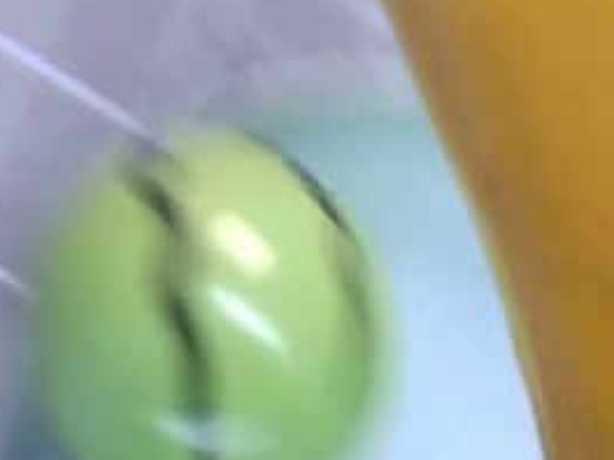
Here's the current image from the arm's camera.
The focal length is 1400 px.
- Compare the depth of the point at (170, 168) and the point at (101, 145). Which is farther?
- Comparing the point at (170, 168) with the point at (101, 145), the object at greater depth is the point at (101, 145).
- The point at (68, 391): more than 20 in from the lens or not?
- No.
- Identify the one closer to the camera: the point at (175, 358) or the point at (401, 233).
- Between the point at (175, 358) and the point at (401, 233), the one that comes first in depth is the point at (175, 358).
